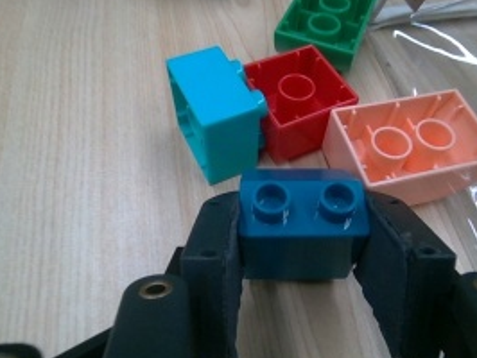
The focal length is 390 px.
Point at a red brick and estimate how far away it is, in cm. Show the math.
Position in the image: (298, 97)
Edges: (290, 52), (318, 146)
Size in the image = sqrt((318 - 290)^2 + (146 - 52)^2) = 98 px
Physical size: about 3.6 cm
Depth = focal length * physical size / size in the image = 390 * 3.6 / 98 = 14.3 cm
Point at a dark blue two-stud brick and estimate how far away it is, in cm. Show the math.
Position in the image: (302, 222)
Edges: (241, 224), (368, 224)
Size in the image = 368 - 241 = 127 px
Physical size: about 2.9 cm
Depth = focal length * physical size / size in the image = 390 * 2.9 / 127 = 8.9 cm
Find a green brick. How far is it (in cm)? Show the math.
Position in the image: (327, 15)
Edges: (290, 5), (365, 31)
Size in the image = sqrt((365 - 290)^2 + (31 - 5)^2) = 79 px
Physical size: about 3.2 cm
Depth = focal length * physical size / size in the image = 390 * 3.2 / 79 = 15.8 cm
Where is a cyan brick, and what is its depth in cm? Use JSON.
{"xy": [216, 115], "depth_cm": 11.3}
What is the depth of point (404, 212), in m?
0.09
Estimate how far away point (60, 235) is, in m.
0.12
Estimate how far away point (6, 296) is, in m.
0.12
